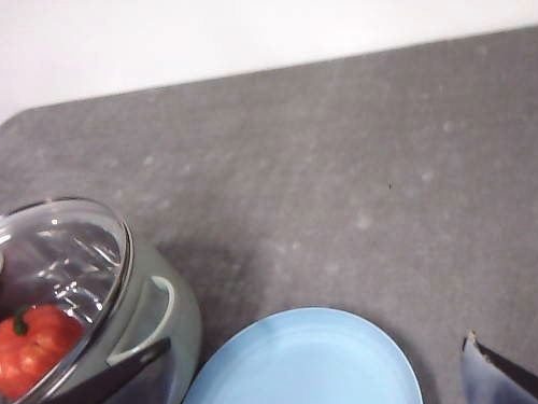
Is it more than 300 millimeters in a straight line from the gripper's fingertips to the lid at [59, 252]? Reply YES or NO.
Answer: YES
Say the robot moves its gripper 300 millimeters forward in the direction it's pointing. Would the fingertips end up short of where they'd be level with the plate at [308, 395]? Reply YES or NO.
Answer: NO
With the plate at [308, 395] as reference, answer right or left: where is the lid in the image?
Answer: left
What vertical direction in the picture is the lid from the plate at [308, 395], up or down?
Answer: up
